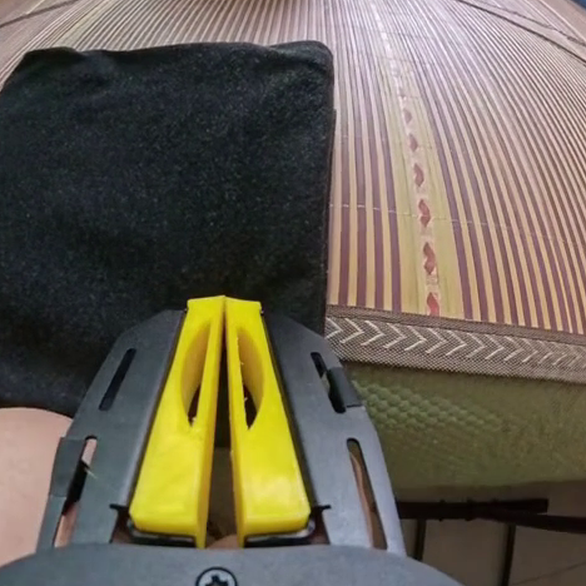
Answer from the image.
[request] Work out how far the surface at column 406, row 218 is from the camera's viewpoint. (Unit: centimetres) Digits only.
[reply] 28.2
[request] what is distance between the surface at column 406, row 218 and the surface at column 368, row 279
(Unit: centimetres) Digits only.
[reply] 6.9
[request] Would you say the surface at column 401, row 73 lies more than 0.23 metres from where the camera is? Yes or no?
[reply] yes
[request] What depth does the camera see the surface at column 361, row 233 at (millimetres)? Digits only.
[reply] 273
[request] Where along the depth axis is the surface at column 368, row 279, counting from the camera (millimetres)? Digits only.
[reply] 256
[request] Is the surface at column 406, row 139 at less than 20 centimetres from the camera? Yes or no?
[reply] no
